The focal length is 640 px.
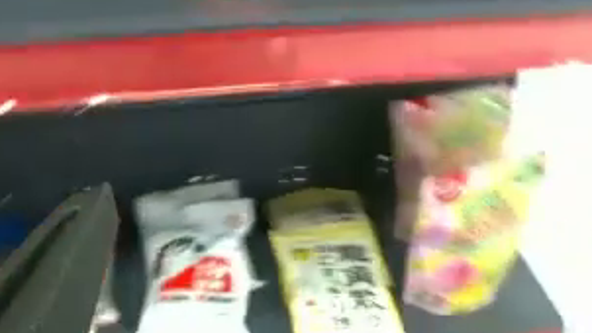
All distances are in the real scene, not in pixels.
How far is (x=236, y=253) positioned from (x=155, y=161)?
0.179 m

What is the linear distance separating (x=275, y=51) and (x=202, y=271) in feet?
1.296

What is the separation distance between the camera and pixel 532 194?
0.747m

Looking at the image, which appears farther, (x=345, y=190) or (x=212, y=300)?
(x=345, y=190)

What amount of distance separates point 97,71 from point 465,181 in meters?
0.415

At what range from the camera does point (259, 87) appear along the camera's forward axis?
44.5cm

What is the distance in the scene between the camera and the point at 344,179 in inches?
37.95

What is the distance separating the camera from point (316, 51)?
0.449 meters

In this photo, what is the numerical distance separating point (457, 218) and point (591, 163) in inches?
63.52

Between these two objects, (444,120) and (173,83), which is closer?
(173,83)

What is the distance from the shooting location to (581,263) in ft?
5.579

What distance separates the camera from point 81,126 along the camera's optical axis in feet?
2.714

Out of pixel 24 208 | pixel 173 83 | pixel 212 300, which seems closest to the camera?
pixel 173 83

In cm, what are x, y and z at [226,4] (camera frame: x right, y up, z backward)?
(-4.8, 11.1, -46.2)

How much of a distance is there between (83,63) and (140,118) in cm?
42.0

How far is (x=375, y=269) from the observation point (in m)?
0.839

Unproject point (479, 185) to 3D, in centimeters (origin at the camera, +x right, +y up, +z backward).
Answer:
(20.0, -2.2, -70.2)

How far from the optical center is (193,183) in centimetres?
90.5

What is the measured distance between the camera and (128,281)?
0.812 metres

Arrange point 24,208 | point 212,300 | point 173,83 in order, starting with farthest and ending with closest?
point 24,208
point 212,300
point 173,83

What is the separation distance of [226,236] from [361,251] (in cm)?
18.6

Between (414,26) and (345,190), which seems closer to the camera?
(414,26)

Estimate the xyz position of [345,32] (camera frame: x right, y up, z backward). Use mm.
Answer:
(34, 90, -451)
